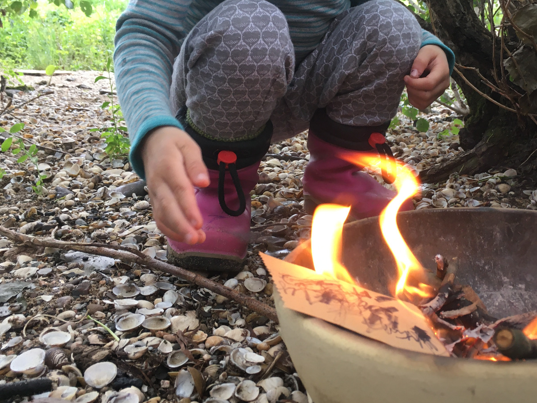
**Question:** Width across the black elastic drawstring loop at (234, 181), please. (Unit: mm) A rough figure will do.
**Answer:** 24 millimeters

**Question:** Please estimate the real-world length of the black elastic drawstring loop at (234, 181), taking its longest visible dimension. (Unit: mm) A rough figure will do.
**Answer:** 72 millimeters

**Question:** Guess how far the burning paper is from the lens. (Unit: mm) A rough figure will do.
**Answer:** 418 millimeters

